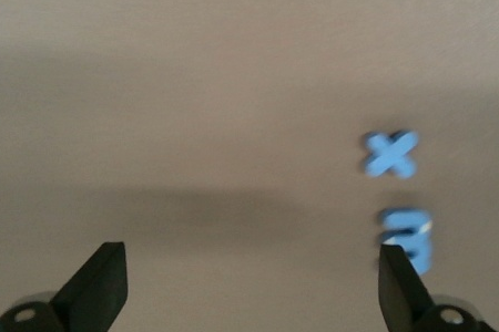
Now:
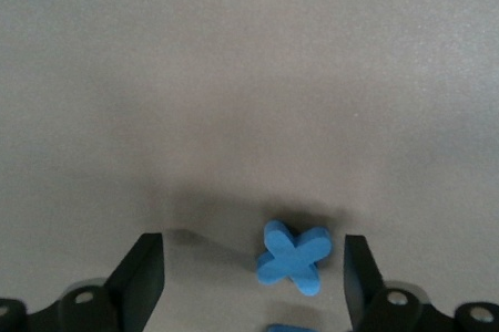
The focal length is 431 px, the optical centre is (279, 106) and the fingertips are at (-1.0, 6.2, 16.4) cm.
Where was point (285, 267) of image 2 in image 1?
[386, 161]
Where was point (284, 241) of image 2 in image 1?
[382, 143]
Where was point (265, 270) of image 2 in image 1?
[373, 166]
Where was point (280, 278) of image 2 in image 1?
[385, 169]
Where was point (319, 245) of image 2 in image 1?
[409, 138]
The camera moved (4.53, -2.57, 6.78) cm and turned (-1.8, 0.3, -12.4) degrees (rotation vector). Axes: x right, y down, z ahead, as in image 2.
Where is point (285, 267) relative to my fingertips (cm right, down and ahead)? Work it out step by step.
Match in image 1: (386, 161)
Lens distortion: small
Corrected for the turn = (386, 161) rotated by (1.8, -0.3, 12.4) degrees = (370, 169)
Parallax in y = 169 - 267 = -98 px
Pixels from centre = 169 - 106 = 63 px
Depth = (focal length * move down - pixels from centre * move ahead) / parallax = (431 * (-2.57) - 63 * 6.78) / (-98) = (-1107.67 - 427.14) / (-98) = -1534.81 / (-98) = 15.7 cm
Right of the camera = (x - centre x) * depth / focal length = (285 - 279) * 15.7 / 431 = 0.2 cm
Down from the camera = (y - centre y) * depth / focal length = (267 - 106) * 15.7 / 431 = 5.9 cm
From the fingertips = (right, down, depth) - fingertips = (0.2, 5.9, 15.7) - (-1.0, 6.2, 16.4) = (1.2, -0.3, -0.7) cm
If I closed now, would that point be between the fingertips? yes
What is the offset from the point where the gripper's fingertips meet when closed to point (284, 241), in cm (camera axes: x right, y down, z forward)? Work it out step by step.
Match in image 1: (382, 143)
Lens distortion: small
Corrected for the turn = (382, 143) rotated by (1.8, -0.3, 12.4) degrees = (370, 150)
Parallax in y = 150 - 241 = -91 px
Pixels from centre = 150 - 106 = 44 px
Depth = (focal length * move down - pixels from centre * move ahead) / parallax = (431 * (-2.57) - 44 * 6.78) / (-91) = (-1107.67 - 298.32) / (-91) = -1405.99 / (-91) = 15.5 cm
Right of the camera = (x - centre x) * depth / focal length = (284 - 279) * 15.5 / 431 = 0.2 cm
Down from the camera = (y - centre y) * depth / focal length = (241 - 106) * 15.5 / 431 = 4.9 cm
From the fingertips = (right, down, depth) - fingertips = (0.2, 4.9, 15.5) - (-1.0, 6.2, 16.4) = (1.2, -1.3, -0.9) cm
If I closed now, would that point be between the fingertips? maybe
